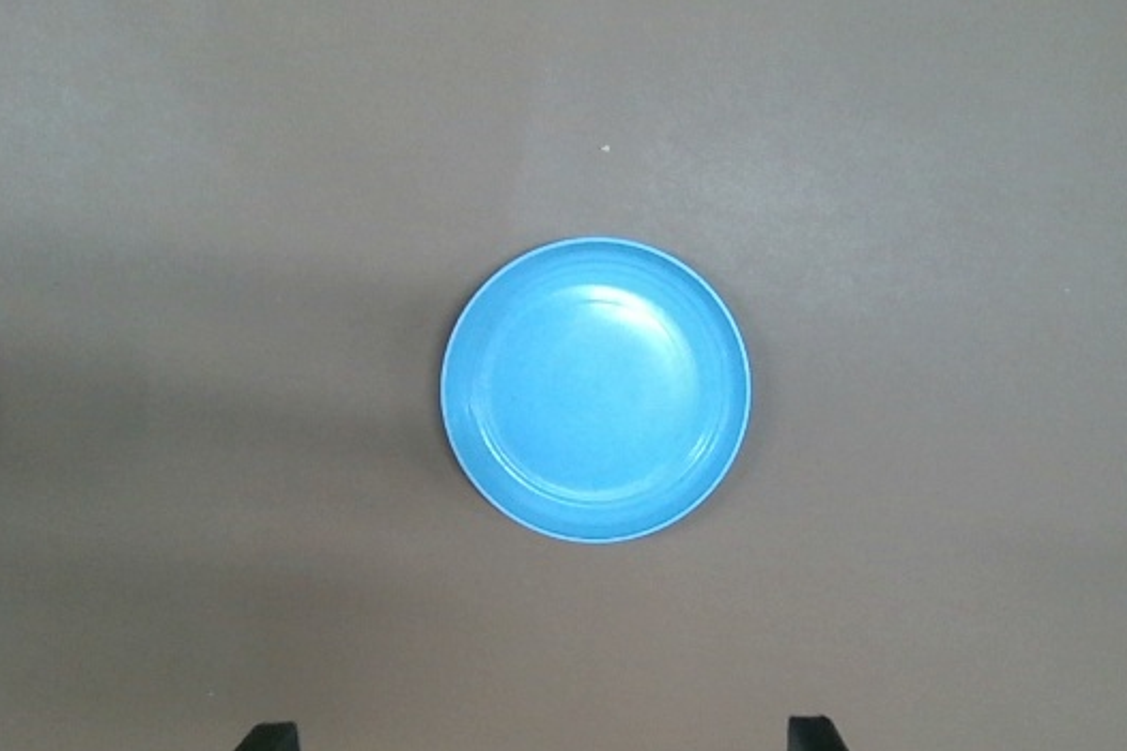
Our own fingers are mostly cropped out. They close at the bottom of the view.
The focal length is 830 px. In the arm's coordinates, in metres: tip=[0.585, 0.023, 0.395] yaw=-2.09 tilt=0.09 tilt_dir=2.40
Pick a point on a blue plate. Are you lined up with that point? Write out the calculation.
Blue plate: at (597, 375)
Where the gripper would land: (588, 403)
Error right in the picture ≈ 0.006 m
Error up in the picture ≈ 0.018 m
Picture right, in the arm's axes = (cos(yaw), sin(yaw)) = (cos(-2.09), sin(-2.09)) = (-0.496, -0.868)
Picture up, in the arm's axes = (-sin(yaw), cos(yaw)) = (0.868, -0.496)
Move = error right × picture right + error up × picture up = 0.006 × (-0.496, -0.868) + 0.018 × (0.868, -0.496) = (0.013, -0.014) m
Target = tip + move = (0.585, 0.023) + (0.013, -0.014) = (0.598, 0.009) m
Distance to move = √(0.013² + (-0.014)²) = 0.019 m
Lined up (within 0.02 m)? 0.019 < 0.02, so yes
